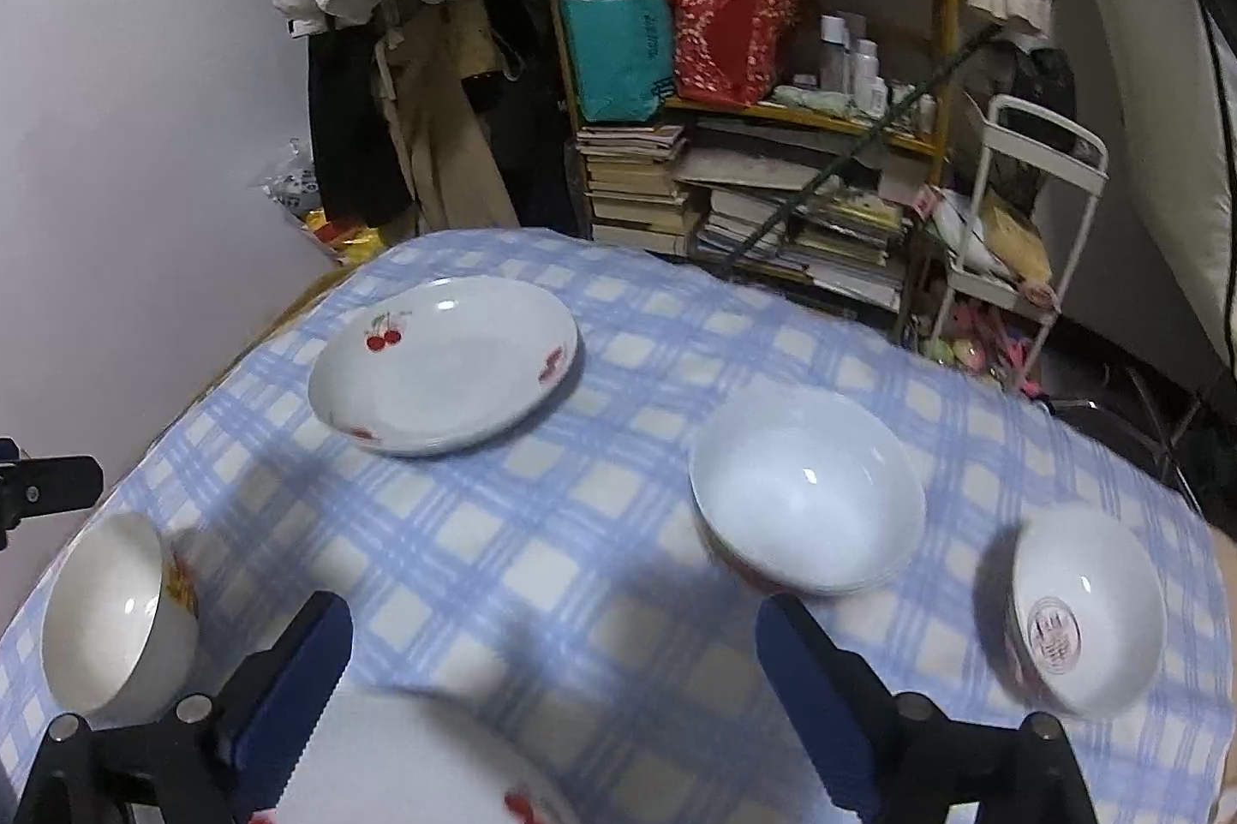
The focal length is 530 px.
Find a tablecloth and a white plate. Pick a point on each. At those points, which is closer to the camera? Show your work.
Tablecloth: at (642, 499), depth ≈ 26.9 cm
White plate: at (443, 367), depth ≈ 37.1 cm
Depths: 26.9 < 37.1
Answer: tablecloth
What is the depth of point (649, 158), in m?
0.866
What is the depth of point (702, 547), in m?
0.253
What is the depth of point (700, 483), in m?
0.225
